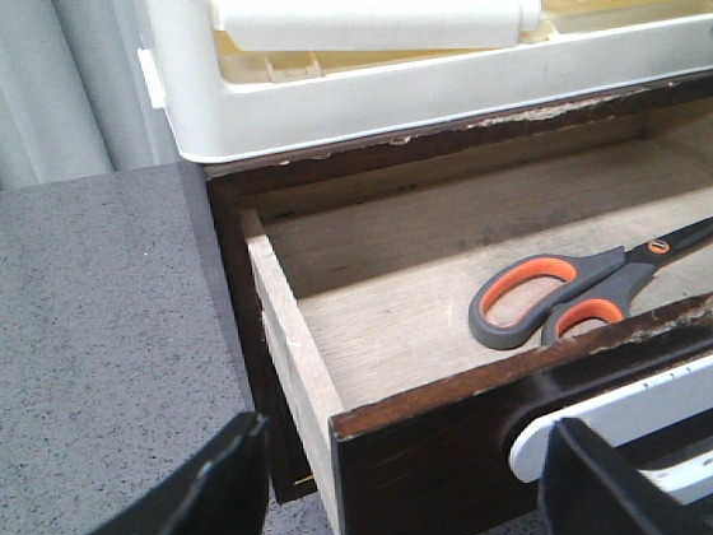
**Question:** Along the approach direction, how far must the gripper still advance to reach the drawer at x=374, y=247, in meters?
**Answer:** 0.234 meters

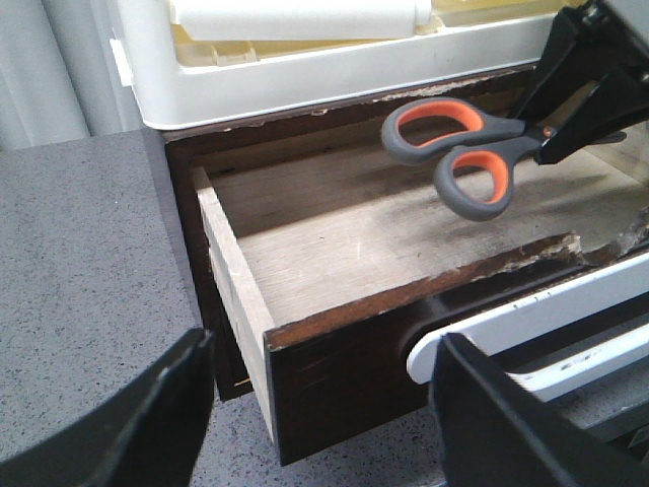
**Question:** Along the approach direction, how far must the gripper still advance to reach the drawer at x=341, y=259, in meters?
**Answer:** 0.173 meters

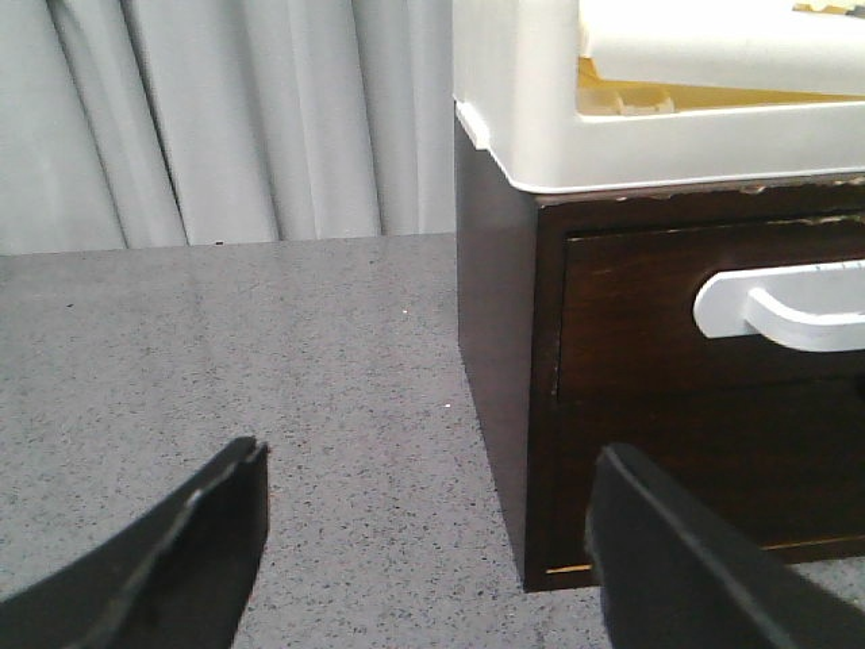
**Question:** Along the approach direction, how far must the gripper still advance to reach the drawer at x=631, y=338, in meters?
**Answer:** 0.160 meters

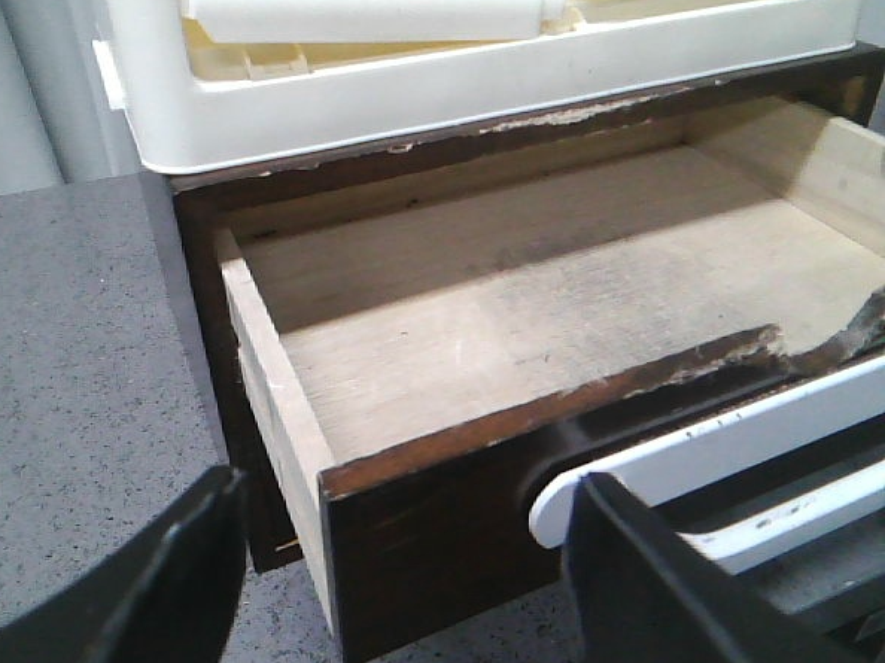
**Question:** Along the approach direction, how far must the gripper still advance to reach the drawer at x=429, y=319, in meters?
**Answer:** 0.201 meters

